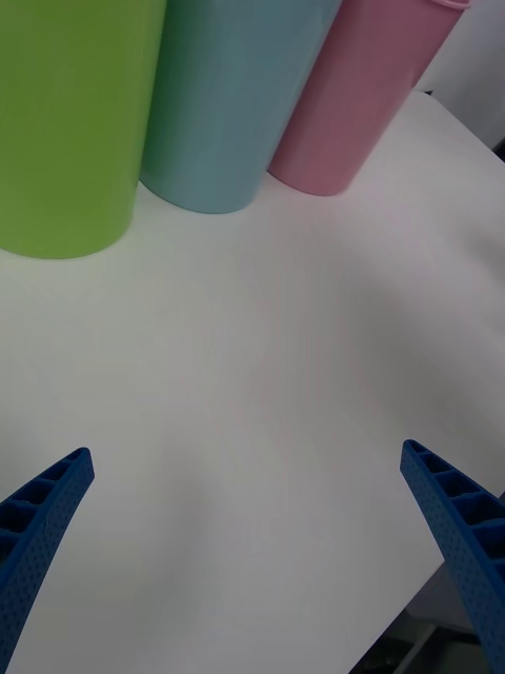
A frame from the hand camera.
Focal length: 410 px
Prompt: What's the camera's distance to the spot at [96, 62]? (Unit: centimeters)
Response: Depth: 23.4 cm.

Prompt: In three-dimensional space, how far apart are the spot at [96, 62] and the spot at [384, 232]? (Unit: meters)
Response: Around 0.399 m.

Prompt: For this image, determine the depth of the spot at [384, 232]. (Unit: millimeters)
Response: Roughly 535 mm from the viewpoint.

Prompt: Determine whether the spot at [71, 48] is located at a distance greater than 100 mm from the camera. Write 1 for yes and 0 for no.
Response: 1

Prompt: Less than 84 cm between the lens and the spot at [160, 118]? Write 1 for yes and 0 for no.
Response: 1

